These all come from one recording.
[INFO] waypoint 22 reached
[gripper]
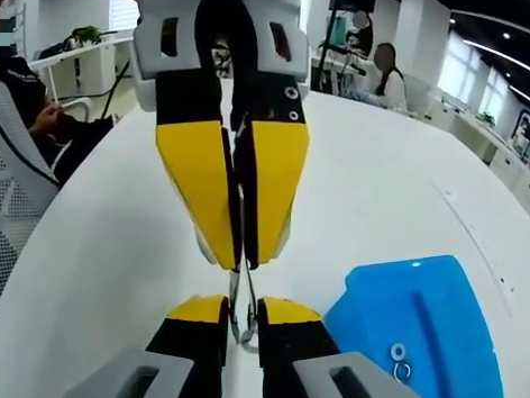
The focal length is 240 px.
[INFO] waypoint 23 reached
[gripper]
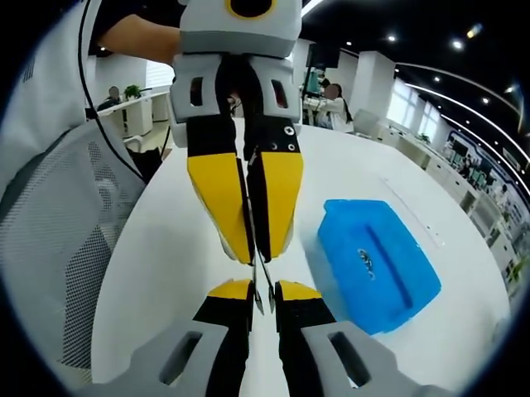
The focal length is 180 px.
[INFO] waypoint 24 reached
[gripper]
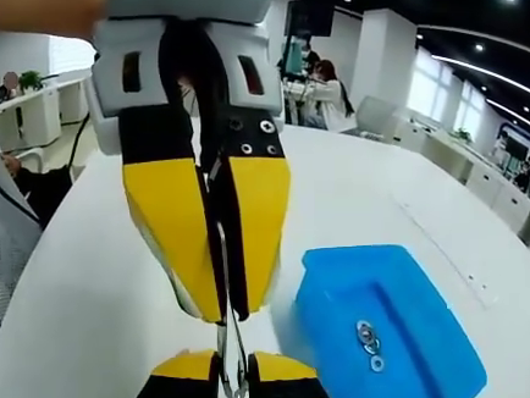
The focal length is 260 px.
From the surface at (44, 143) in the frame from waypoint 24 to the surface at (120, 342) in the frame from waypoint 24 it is 140 inches.
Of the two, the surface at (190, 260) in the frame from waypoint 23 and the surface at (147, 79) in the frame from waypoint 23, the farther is the surface at (147, 79) in the frame from waypoint 23.
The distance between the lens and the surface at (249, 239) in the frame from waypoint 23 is 3 inches.
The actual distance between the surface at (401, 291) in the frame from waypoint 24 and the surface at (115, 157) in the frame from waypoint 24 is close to 19 inches.
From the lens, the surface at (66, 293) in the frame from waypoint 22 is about 5 inches away.
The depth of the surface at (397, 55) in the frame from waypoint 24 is 137 inches.
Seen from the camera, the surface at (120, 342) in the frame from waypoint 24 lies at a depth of 6 inches.
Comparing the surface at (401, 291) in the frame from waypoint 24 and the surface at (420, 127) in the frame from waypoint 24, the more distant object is the surface at (420, 127) in the frame from waypoint 24.
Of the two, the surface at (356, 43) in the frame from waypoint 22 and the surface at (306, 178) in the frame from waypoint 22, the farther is the surface at (356, 43) in the frame from waypoint 22.
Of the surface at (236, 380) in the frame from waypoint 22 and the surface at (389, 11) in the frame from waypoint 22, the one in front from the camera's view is the surface at (236, 380) in the frame from waypoint 22.
